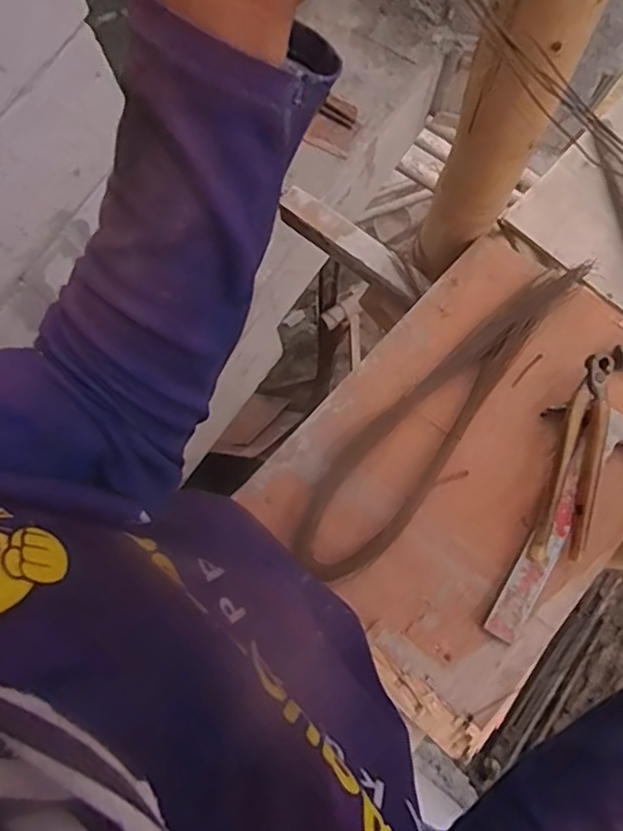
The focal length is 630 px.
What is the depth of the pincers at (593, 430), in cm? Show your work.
Opposite edges: (596, 354), (542, 561)
Physical span: about 22.7 cm
Span in pixels = sqrt((596 - 542)^2 + (561 - 354)^2) = 214 px
Distance from the camera = focal length * physical span / span in pixels = 630 * 22.7 / 214 = 66.8 cm
